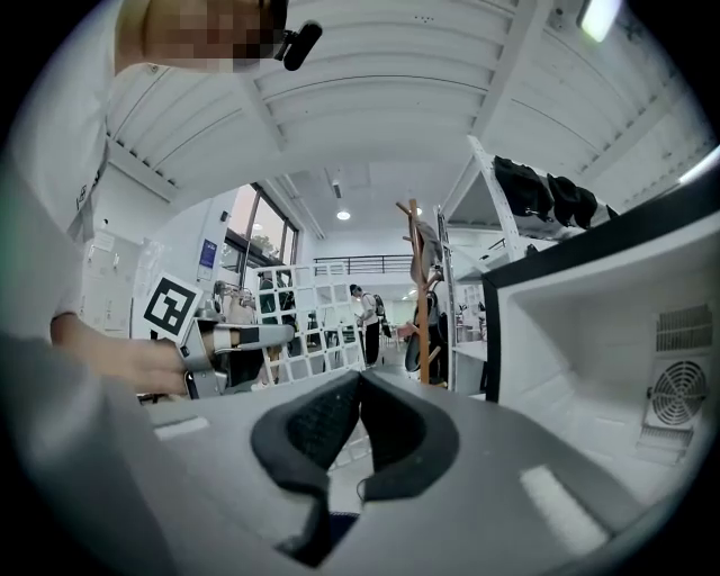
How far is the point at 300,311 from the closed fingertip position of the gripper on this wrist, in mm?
156

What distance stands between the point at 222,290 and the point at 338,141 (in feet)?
9.741

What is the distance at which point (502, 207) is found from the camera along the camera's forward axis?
0.485m

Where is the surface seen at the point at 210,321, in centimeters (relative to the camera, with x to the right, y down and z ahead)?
(-17.1, 3.9, 15.6)

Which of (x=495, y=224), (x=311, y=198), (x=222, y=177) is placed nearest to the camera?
(x=495, y=224)

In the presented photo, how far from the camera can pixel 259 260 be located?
4.206 metres

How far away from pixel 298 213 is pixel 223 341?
19.934 feet

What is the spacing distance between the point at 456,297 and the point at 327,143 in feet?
5.600

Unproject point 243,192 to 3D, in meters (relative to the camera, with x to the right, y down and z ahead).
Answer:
(-2.866, -2.321, 3.384)

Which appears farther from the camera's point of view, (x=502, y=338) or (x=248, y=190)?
(x=248, y=190)

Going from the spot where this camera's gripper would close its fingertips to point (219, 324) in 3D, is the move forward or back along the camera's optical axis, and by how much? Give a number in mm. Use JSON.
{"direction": "forward", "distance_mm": 56}

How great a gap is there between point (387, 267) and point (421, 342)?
5.547 metres

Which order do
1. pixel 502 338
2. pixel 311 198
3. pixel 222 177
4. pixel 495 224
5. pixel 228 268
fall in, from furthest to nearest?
pixel 311 198 > pixel 228 268 > pixel 222 177 > pixel 495 224 > pixel 502 338

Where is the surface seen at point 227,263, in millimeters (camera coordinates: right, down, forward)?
(-2969, -521, 3236)

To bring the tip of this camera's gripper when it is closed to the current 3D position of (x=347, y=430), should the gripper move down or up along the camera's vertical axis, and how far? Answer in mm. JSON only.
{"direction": "down", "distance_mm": 38}

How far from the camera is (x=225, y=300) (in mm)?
2661

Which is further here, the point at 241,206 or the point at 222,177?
the point at 241,206

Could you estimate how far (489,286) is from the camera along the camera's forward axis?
0.161m

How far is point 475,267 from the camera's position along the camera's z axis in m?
0.721

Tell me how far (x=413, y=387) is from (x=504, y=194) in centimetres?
78.8

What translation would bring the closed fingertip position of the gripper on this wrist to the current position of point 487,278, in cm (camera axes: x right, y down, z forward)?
(15.0, -6.3, 5.7)

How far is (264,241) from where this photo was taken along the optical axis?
4.386 metres

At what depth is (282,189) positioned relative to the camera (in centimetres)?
432.0

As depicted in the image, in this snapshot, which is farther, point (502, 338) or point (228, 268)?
point (228, 268)

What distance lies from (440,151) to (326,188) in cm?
391.5

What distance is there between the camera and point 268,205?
4.414m

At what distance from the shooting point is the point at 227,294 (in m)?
2.655
